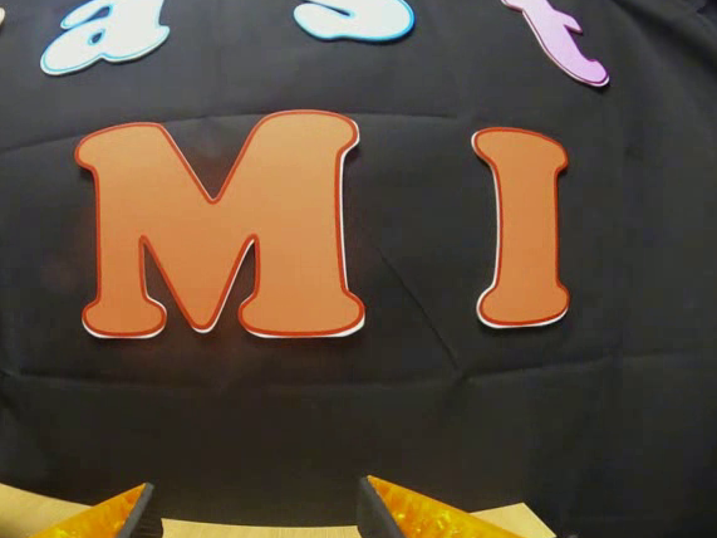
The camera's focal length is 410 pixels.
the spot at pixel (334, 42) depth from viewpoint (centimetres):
47.9
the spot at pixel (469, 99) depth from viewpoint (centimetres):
49.9
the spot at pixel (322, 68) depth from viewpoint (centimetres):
47.3
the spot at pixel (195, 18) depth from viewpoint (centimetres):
45.8
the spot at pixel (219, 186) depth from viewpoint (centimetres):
44.0
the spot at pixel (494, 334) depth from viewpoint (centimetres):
50.0
